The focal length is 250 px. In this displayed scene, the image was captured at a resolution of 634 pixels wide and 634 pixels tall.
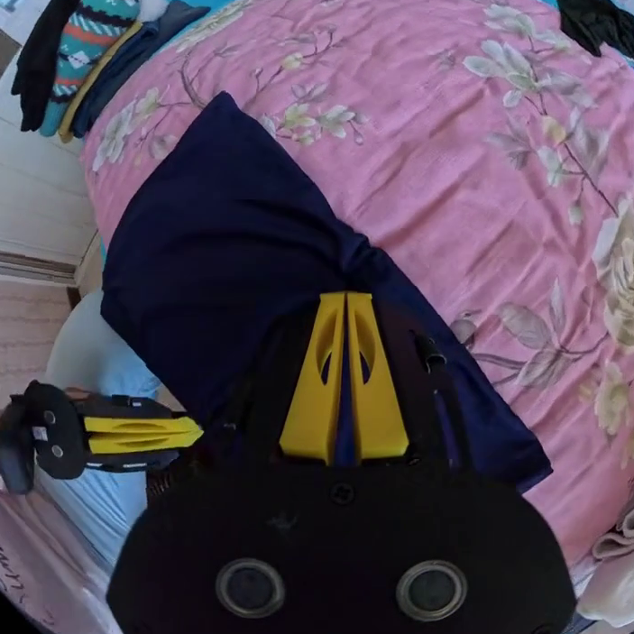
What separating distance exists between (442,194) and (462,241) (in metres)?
0.04

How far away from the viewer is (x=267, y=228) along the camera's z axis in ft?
0.66

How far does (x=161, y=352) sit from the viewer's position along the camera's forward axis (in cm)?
23.6

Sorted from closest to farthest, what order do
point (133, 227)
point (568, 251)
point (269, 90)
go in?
point (568, 251), point (269, 90), point (133, 227)

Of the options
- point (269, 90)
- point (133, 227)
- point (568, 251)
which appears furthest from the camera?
point (133, 227)

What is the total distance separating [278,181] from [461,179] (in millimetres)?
156

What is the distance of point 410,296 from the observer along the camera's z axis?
177 mm

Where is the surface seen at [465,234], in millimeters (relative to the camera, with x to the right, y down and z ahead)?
(117, -64, 171)

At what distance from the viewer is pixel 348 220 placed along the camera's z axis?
190mm

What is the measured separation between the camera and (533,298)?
15.9 centimetres

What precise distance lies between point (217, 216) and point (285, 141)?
0.303 ft

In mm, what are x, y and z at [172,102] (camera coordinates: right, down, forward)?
(-207, -280, 236)

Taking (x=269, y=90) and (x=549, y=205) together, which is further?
(x=269, y=90)

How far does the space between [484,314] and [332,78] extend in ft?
0.89

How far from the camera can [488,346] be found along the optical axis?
16.9 cm

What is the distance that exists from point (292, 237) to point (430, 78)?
220mm

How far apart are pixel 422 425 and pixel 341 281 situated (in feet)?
0.45

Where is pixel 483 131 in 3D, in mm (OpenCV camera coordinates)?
(151, -171, 160)

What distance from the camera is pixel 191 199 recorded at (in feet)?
0.72

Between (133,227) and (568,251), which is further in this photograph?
(133,227)

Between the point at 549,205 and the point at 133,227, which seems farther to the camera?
the point at 133,227

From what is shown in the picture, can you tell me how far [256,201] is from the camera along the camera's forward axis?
0.20 metres

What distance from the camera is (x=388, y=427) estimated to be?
64 millimetres
